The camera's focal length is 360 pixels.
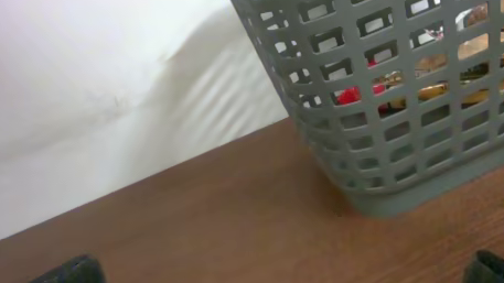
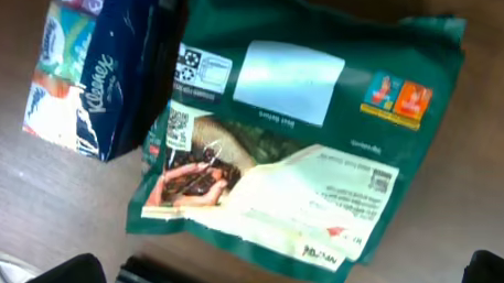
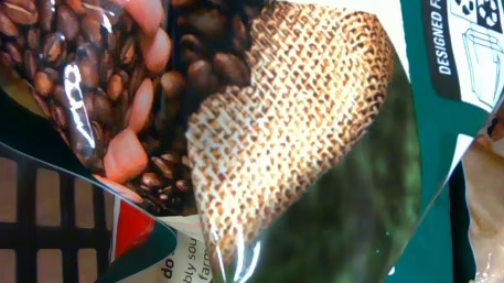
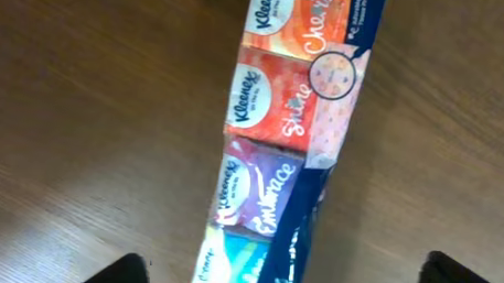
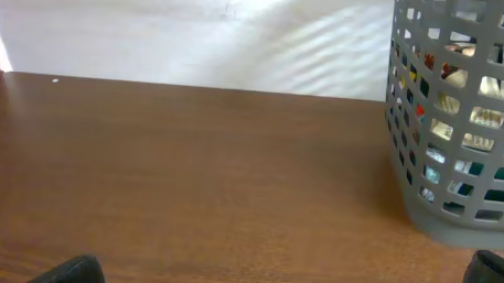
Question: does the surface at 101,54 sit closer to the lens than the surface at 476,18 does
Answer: No.

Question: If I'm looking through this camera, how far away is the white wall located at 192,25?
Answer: It's about 59.5 centimetres away.

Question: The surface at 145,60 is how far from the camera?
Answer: 64.3 centimetres, roughly.

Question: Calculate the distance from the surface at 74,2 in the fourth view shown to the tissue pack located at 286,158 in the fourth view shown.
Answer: Roughly 19.6 centimetres.

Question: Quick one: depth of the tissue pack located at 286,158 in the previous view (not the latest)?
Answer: Approximately 20.5 centimetres.

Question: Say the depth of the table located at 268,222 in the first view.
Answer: It's about 40.2 centimetres away.

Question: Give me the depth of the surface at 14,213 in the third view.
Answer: The depth is 15.2 centimetres.

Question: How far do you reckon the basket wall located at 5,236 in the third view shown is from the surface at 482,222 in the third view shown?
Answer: About 24.3 centimetres.

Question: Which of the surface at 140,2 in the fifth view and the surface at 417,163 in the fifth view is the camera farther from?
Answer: The surface at 140,2 in the fifth view, I'd say.

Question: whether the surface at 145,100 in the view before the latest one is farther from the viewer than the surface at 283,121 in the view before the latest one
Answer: Yes.

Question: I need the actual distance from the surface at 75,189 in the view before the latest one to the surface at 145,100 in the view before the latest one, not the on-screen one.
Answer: roughly 9.0 centimetres

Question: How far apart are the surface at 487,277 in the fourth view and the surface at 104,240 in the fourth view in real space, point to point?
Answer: About 30.1 centimetres.

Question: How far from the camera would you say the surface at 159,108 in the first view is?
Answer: Around 59.8 centimetres.

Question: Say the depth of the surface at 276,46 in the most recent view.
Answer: 58.5 centimetres or so.

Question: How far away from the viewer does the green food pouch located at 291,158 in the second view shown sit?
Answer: Roughly 23.2 centimetres.

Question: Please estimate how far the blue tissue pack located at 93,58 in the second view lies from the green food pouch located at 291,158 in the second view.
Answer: Estimated: 15.9 centimetres.

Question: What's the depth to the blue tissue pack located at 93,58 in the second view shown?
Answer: I'd estimate 26.9 centimetres.

